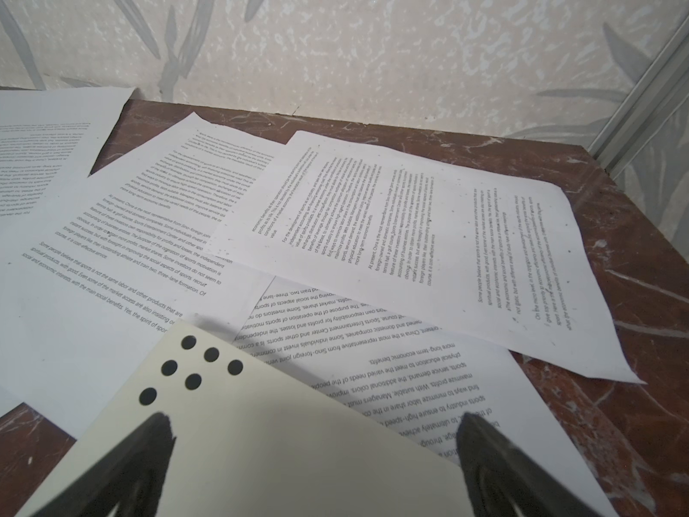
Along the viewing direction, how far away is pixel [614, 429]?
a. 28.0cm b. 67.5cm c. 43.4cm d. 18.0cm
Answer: d.
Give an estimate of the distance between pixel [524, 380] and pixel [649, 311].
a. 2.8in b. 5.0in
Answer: b.
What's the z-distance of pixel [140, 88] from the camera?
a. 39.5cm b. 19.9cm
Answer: a.
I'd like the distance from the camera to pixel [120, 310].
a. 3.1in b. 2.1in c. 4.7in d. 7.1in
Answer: d.
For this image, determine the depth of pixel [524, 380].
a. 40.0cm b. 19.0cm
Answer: b.
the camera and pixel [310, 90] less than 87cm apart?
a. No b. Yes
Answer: b.
